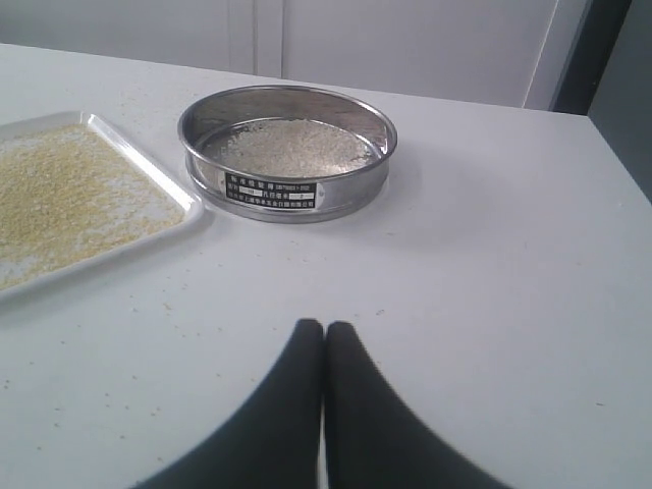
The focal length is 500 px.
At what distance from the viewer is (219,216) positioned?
444 mm

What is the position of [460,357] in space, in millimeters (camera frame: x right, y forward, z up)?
(90, 332, -89)

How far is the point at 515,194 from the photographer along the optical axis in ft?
1.638

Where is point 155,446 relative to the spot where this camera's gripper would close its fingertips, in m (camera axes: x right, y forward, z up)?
(-0.090, 0.152, -0.089)

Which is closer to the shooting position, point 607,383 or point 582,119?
point 607,383

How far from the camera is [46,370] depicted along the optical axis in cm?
30.8

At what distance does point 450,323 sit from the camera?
13.98 inches

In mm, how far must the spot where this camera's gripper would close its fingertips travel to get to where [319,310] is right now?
242

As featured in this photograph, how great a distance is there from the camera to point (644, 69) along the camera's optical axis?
608mm

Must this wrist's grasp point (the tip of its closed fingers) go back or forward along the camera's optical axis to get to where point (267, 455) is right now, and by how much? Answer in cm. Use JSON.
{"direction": "back", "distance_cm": 5.5}

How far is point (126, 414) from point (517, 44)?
90.0cm

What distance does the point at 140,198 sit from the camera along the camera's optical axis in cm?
45.2

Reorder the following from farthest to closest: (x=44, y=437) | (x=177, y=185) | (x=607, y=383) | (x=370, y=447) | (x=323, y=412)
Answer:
(x=177, y=185), (x=607, y=383), (x=44, y=437), (x=323, y=412), (x=370, y=447)

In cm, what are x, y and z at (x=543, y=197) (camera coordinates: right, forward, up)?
(21.5, 49.7, 2.4)

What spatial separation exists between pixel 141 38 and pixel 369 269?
86.4cm

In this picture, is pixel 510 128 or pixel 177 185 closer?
pixel 177 185

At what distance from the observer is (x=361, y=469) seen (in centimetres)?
6.2

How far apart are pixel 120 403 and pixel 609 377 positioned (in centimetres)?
30.2

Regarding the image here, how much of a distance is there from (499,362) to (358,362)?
0.268 metres

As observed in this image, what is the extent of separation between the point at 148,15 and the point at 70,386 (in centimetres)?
89.1

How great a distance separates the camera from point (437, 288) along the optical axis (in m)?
0.383

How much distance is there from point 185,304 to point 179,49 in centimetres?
81.7

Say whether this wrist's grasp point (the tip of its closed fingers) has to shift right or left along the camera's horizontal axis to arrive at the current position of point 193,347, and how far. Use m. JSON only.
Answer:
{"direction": "left", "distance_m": 0.084}

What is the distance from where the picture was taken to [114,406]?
0.951 feet

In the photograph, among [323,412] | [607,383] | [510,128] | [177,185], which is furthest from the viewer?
[510,128]

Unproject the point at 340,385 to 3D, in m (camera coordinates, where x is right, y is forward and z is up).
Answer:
(0.003, 0.086, -0.028)

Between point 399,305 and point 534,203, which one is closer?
point 399,305
